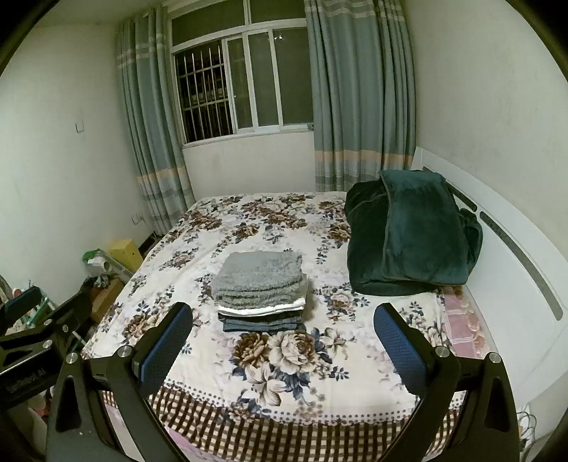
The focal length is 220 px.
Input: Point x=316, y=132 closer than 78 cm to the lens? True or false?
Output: False
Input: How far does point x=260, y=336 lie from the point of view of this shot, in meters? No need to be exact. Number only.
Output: 0.77
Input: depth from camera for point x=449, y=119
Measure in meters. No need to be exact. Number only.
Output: 0.96
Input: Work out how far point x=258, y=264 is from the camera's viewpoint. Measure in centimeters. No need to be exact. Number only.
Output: 77
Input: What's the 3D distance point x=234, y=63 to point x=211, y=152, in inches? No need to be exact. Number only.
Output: 38
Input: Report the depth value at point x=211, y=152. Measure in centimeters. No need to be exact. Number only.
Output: 201
